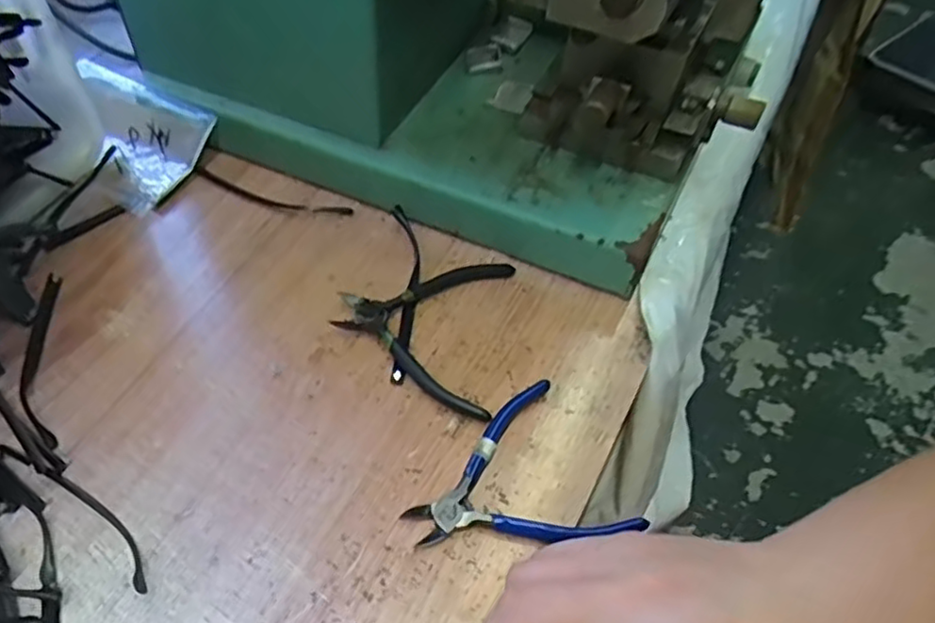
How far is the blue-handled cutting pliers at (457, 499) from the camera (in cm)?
36.8
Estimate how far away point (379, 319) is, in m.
0.416
